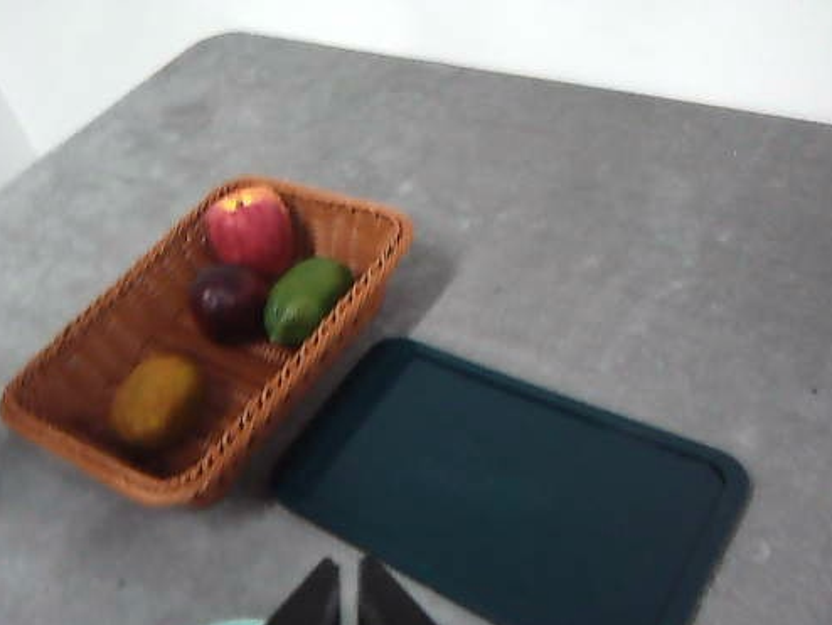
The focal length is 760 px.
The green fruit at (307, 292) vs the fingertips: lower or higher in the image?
Higher.
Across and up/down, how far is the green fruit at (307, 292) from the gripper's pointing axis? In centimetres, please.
Left: 2.7 cm, down: 5.2 cm.
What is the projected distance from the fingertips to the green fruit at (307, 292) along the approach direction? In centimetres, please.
Roughly 43.1 cm.
